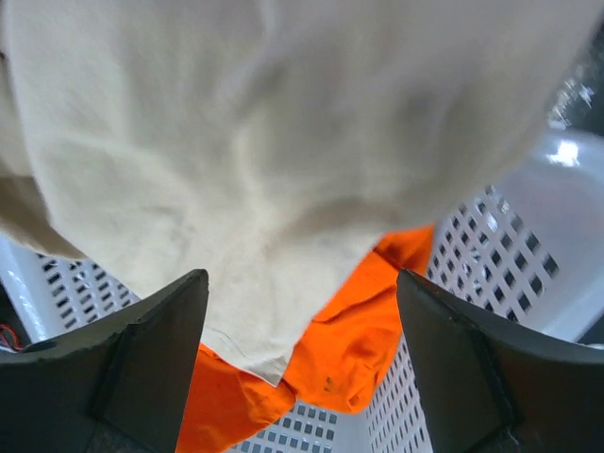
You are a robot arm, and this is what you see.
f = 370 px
[request] does the tool need to go right to center on the basket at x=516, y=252
Yes or no?
[reply] yes
[request] Would the basket remain out ahead of the end effector after it moves 0.03m forward? Yes or no?
[reply] no
